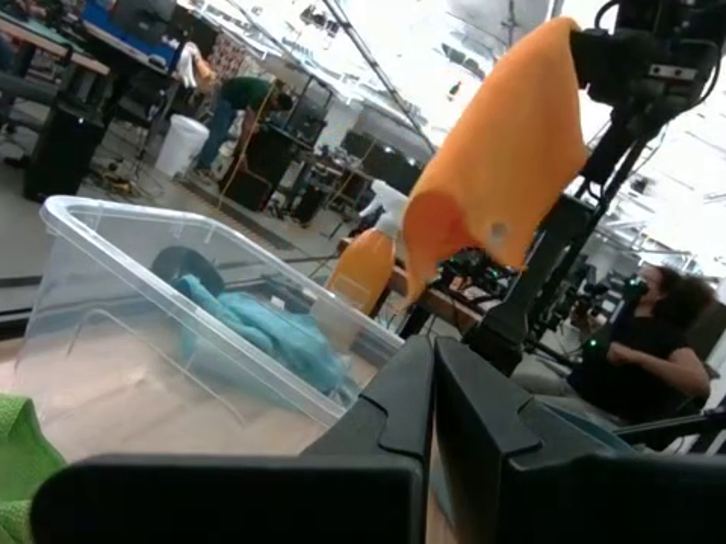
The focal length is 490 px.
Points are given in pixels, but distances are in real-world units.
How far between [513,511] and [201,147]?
576.7cm

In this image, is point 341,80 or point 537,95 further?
point 341,80

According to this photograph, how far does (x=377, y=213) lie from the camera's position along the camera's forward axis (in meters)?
0.704

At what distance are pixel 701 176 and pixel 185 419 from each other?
567.3cm

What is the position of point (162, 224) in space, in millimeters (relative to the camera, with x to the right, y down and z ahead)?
(-155, -37, 390)

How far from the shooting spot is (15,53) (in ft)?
10.408

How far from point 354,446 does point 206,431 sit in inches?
10.79

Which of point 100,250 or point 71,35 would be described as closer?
point 100,250

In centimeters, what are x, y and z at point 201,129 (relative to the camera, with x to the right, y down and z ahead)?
(-168.6, -150.5, 526.1)

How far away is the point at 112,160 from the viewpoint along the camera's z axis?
4.448m

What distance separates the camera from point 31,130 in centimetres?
365.9

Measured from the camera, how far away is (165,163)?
17.320 ft

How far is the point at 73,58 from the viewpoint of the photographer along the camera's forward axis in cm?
330.5

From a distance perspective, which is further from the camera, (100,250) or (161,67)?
(161,67)

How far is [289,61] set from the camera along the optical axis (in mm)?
5452

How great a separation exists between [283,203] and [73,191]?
108.21 inches

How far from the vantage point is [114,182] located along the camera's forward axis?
13.351 ft

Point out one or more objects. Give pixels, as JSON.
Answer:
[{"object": "seated person", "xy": [643, 355]}, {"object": "blue cloth", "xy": [263, 336]}]
